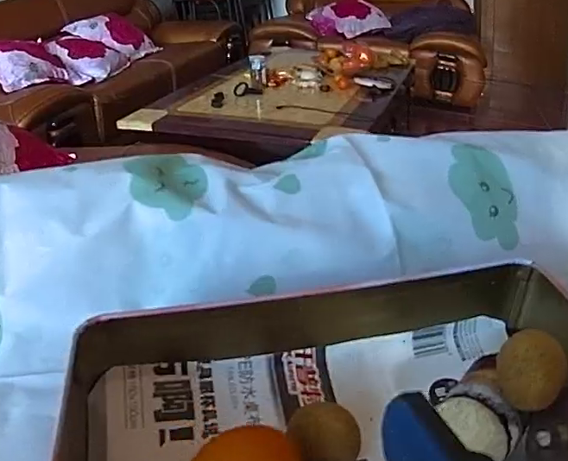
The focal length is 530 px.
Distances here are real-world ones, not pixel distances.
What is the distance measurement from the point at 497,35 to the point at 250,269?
4330 mm

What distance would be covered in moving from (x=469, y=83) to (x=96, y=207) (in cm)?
322.3

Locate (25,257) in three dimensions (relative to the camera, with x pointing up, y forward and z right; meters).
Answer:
(-0.013, 0.231, -0.123)

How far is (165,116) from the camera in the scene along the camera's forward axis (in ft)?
5.308

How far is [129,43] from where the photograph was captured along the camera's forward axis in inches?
109.75

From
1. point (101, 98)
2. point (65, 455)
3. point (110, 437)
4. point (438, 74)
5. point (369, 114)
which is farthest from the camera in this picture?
point (438, 74)

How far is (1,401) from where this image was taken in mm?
199

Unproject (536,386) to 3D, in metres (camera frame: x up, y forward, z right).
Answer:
(-0.049, 0.154, 0.085)

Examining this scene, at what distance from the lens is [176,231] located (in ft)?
0.799

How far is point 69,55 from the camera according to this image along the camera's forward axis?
234.2 cm

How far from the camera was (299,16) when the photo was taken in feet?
11.814

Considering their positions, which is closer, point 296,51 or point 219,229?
point 219,229

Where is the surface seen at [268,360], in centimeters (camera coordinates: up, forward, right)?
(-5.4, 21.7, -0.5)

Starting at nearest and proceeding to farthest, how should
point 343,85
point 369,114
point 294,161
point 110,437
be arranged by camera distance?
1. point 110,437
2. point 294,161
3. point 369,114
4. point 343,85

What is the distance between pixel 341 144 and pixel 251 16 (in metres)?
3.911

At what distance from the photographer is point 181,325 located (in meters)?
0.195

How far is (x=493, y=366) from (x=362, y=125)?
139.9 centimetres

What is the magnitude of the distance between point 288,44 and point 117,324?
340.3 centimetres

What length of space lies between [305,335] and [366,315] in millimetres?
27

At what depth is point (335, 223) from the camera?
25.8cm

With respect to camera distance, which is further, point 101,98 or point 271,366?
point 101,98

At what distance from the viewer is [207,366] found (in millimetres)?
210
